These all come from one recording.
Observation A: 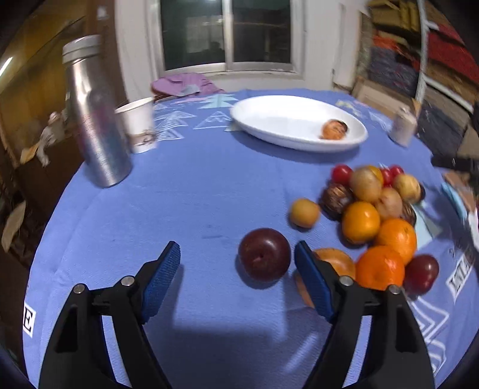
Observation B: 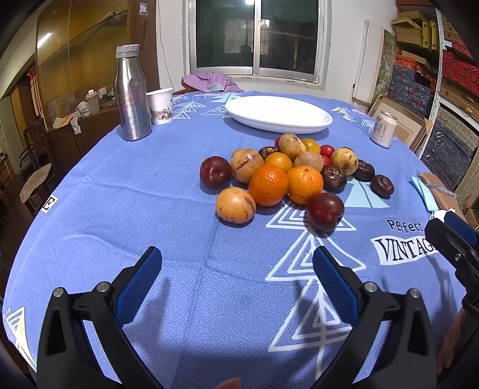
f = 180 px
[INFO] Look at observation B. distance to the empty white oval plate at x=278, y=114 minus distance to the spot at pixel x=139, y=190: 22.0 cm.
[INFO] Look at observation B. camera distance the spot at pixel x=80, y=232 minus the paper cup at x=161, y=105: -21.2 cm.
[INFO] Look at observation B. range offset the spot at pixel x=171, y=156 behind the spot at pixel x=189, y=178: 4.4 cm.
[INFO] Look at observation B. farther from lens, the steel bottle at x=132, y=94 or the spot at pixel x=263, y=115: The spot at pixel x=263, y=115.
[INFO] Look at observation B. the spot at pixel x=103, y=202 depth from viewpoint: 20.4 cm.
